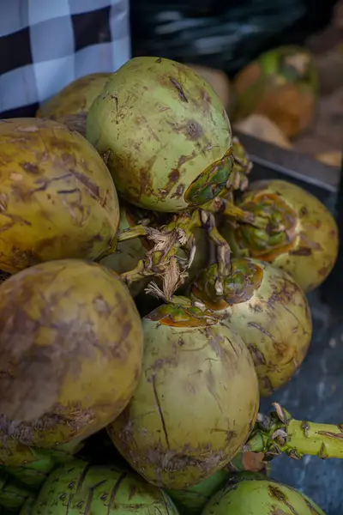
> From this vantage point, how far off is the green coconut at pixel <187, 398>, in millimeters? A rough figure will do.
964 mm
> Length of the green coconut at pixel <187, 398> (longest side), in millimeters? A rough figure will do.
190 mm
